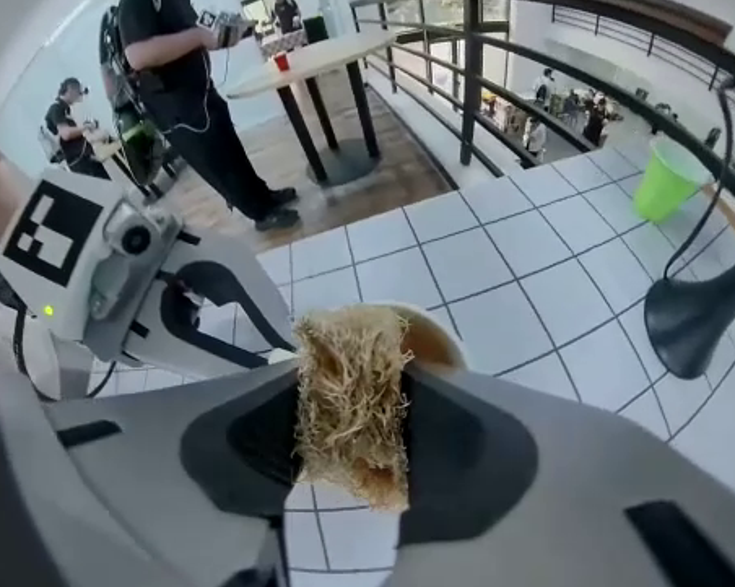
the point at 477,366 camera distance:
0.185 m
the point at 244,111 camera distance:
2.280 m
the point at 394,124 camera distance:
1.731 m
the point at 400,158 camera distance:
1.506 m
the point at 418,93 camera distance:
1.626 m
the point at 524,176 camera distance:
0.250 m
